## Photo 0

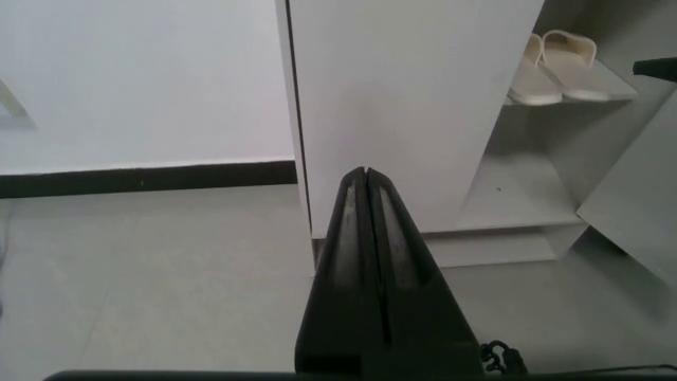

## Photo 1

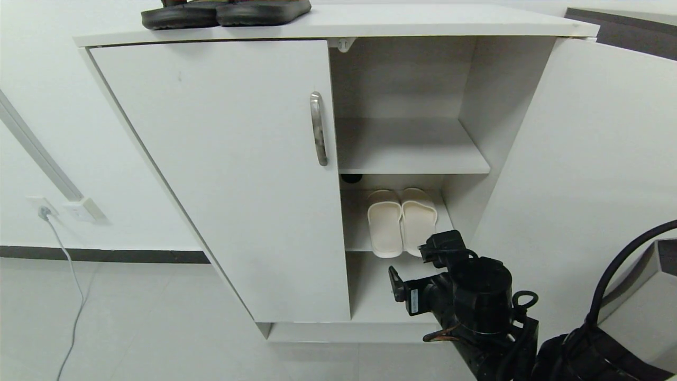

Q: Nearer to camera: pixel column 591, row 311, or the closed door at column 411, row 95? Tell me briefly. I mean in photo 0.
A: The closed door at column 411, row 95, I think.
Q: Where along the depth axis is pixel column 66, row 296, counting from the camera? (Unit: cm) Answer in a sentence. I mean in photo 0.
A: Pixel column 66, row 296 sits about 59 centimetres away.
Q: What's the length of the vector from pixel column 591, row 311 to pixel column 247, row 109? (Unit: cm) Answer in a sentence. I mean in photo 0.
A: My estimate is 68 centimetres.
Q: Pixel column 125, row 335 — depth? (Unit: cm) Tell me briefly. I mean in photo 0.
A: Maybe 54 centimetres.
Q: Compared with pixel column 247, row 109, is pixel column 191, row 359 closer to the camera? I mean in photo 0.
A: yes
